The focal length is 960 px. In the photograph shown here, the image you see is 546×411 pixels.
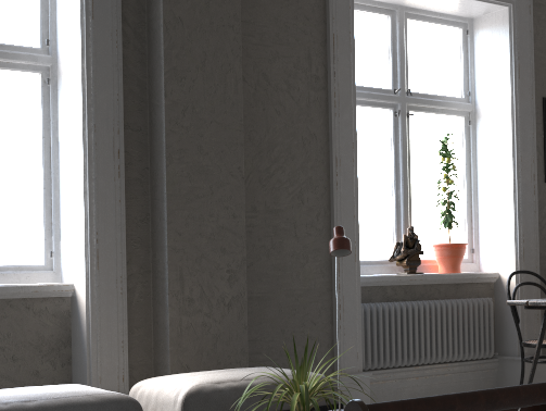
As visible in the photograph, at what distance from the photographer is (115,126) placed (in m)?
5.12

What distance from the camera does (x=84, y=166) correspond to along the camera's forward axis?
199 inches

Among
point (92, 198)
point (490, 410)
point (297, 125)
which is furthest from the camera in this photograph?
point (297, 125)

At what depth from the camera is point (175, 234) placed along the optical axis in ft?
16.6

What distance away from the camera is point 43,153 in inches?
211

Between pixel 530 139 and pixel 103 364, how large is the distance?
11.3 feet

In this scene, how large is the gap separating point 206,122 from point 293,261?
3.31 ft

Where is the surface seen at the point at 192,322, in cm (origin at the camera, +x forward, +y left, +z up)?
(507, 42, -61)

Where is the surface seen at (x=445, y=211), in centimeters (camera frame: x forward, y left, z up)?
(668, -121, -4)

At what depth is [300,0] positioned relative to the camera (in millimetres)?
5817

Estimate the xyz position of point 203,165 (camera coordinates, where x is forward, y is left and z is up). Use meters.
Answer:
(5.18, 0.36, 0.21)

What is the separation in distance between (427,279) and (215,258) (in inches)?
71.6

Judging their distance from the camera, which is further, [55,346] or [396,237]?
[396,237]

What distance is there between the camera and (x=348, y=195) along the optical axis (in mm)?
5864

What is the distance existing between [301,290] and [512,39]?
248cm

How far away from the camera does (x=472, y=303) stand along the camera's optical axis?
6.55m

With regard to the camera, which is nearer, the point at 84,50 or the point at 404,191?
the point at 84,50

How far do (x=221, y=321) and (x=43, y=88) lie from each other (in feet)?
5.22

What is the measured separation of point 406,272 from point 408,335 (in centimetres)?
43

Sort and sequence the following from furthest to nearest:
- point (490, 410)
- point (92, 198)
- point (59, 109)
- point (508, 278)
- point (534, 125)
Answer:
point (534, 125), point (508, 278), point (59, 109), point (92, 198), point (490, 410)

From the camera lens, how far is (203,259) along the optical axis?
514 cm

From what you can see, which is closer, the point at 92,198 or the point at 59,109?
the point at 92,198

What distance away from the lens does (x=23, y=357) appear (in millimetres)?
5033
